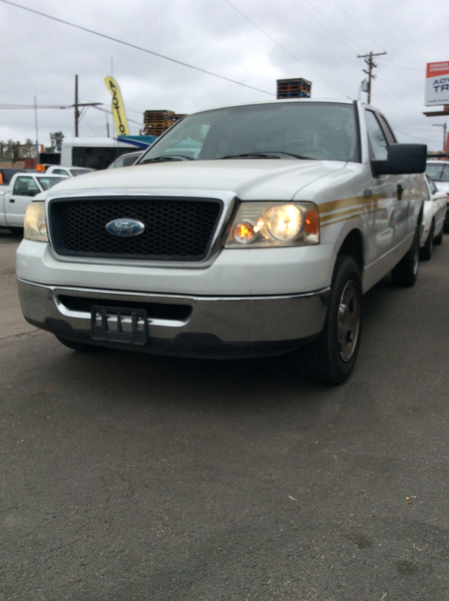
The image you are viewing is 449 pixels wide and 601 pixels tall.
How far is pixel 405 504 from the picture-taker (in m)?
2.43

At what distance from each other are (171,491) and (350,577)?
84 cm

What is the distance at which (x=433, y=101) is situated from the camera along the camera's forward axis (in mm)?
55062

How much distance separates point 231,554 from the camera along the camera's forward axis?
210 centimetres

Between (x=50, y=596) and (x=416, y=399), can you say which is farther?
(x=416, y=399)

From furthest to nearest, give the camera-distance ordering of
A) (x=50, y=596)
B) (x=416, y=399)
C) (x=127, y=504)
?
(x=416, y=399)
(x=127, y=504)
(x=50, y=596)

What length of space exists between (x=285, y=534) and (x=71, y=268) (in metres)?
1.81

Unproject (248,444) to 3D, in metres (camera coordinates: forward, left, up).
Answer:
(2.96, -0.12, -0.71)

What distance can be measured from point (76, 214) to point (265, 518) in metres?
1.96

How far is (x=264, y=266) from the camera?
9.53ft

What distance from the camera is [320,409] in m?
3.36

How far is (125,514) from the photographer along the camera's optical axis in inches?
93.0

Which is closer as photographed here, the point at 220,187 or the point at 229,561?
the point at 229,561

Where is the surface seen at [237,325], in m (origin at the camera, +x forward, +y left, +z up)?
(2.95, -0.06, -0.12)

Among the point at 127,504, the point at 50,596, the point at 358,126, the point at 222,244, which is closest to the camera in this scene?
the point at 50,596

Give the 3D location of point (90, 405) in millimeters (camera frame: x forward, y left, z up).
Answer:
(3402, 765, -602)

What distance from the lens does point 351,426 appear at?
10.3 ft

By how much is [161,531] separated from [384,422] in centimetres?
148

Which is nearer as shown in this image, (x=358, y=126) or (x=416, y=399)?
(x=416, y=399)

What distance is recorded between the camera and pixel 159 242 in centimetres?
309

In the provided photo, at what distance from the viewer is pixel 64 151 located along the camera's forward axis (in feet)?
77.7

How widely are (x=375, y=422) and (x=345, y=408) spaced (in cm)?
22

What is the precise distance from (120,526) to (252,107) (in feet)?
11.2
